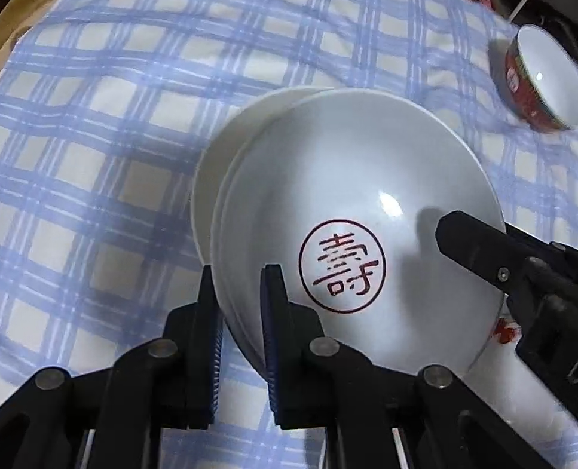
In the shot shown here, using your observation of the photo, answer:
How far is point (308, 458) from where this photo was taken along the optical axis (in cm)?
20.6

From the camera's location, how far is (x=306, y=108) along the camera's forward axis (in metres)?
0.123

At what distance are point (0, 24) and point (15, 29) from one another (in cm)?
8.0

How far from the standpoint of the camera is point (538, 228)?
0.271 m

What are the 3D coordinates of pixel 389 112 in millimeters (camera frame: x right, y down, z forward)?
(39, -45, 132)

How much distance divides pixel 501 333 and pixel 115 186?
28.3 centimetres

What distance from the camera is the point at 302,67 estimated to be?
0.259m

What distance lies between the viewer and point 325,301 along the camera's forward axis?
15.3cm

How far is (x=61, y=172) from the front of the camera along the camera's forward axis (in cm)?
21.4

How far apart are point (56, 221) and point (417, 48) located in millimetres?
329

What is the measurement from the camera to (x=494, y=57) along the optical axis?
0.314 meters

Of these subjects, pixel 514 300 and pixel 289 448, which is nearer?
pixel 514 300

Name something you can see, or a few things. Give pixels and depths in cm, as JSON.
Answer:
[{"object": "red bowl", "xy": [544, 80], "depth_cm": 30.6}, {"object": "red seal", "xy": [343, 267], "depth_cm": 15.7}, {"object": "checked cloth", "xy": [57, 164], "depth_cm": 21.5}]

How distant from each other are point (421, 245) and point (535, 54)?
0.303 meters

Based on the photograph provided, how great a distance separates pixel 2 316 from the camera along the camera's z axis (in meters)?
0.184

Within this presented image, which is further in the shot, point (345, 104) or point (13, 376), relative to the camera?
point (13, 376)

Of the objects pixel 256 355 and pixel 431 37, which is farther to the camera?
pixel 431 37

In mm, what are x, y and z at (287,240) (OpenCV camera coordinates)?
(-1, 2, 149)
